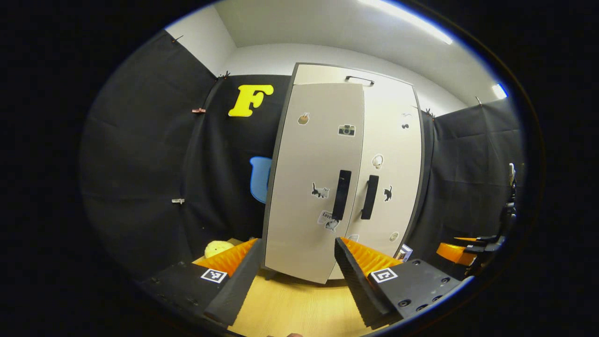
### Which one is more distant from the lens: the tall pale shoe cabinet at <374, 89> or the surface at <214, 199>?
The surface at <214, 199>.

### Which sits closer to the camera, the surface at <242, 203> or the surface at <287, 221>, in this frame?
The surface at <287, 221>.

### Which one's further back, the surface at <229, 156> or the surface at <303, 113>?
The surface at <229, 156>.

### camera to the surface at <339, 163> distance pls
About 356 millimeters.

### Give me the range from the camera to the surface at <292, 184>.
About 406 millimeters.

